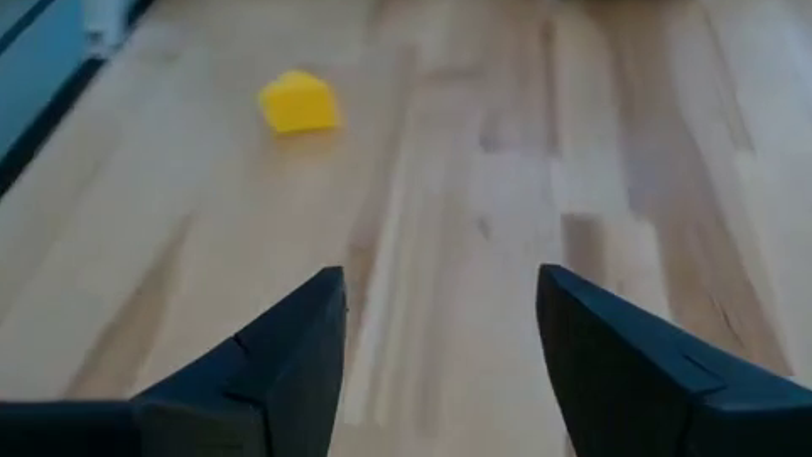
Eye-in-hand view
the yellow block at [296, 100] approach depth from fingertips: 215 mm
side offset from the gripper to the yellow block at [296, 100]: left 67 mm
